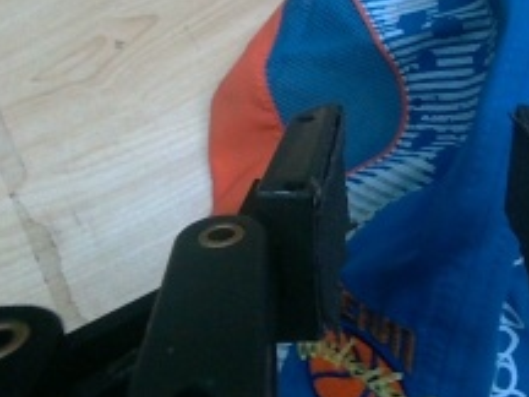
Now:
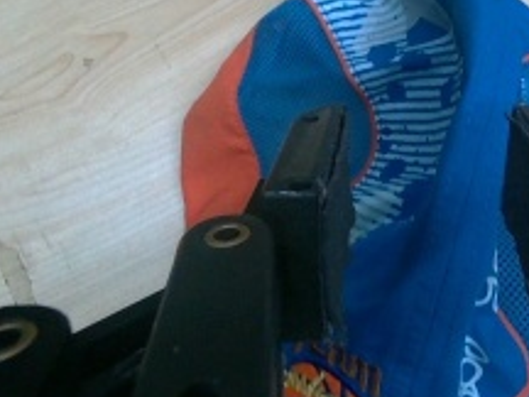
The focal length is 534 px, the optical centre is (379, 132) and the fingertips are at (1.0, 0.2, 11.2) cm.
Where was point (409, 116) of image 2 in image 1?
[441, 85]
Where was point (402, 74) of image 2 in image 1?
[433, 42]
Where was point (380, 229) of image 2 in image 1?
[410, 196]
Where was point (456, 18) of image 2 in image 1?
out of view
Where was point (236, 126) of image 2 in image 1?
[264, 100]
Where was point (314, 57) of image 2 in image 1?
[343, 27]
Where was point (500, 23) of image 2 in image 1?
out of view
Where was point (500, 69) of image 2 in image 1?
out of view
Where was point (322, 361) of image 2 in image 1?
[351, 326]
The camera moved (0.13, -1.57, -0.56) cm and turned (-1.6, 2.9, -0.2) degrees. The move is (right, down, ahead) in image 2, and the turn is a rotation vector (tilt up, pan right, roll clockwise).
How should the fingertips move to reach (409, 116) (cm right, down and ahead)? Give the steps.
In image 1: (441, 85)
Lens distortion: small
Corrected for the turn = (441, 85) rotated by (1.6, -2.9, 0.2) degrees = (414, 70)
Disparity in y = 70 - 116 = -46 px
Pixels from centre = 70 - 132 = -62 px
Depth = (focal length * move down - pixels from centre * move ahead) / disparity = (534 * (-1.57) - (-62) * (-0.56)) / (-46) = (-838.38 - 34.72) / (-46) = -873.1 / (-46) = 19.0 cm
Right of the camera = (x - centre x) * depth / focal length = (409 - 379) * 19.0 / 534 = 1.1 cm
Down from the camera = (y - centre y) * depth / focal length = (116 - 132) * 19.0 / 534 = -0.6 cm
From the fingertips = (right, down, depth) - fingertips = (1.1, -0.6, 19.0) - (1.0, 0.2, 11.2) = (0.1, -0.8, 7.8) cm
Between the fingers? no
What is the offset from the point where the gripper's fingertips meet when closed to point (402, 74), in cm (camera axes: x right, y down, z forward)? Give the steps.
In image 1: (433, 42)
Lens distortion: small
Corrected for the turn = (433, 42) rotated by (1.6, -2.9, 0.2) degrees = (406, 27)
Disparity in y = 27 - 74 = -47 px
Pixels from centre = 27 - 132 = -105 px
Depth = (focal length * move down - pixels from centre * move ahead) / disparity = (534 * (-1.57) - (-105) * (-0.56)) / (-47) = (-838.38 - 58.8) / (-47) = -897.18 / (-47) = 19.1 cm
Right of the camera = (x - centre x) * depth / focal length = (402 - 379) * 19.1 / 534 = 0.8 cm
Down from the camera = (y - centre y) * depth / focal length = (74 - 132) * 19.1 / 534 = -2.1 cm
From the fingertips = (right, down, depth) - fingertips = (0.8, -2.1, 19.1) - (1.0, 0.2, 11.2) = (-0.2, -2.3, 7.9) cm
Between the fingers? no
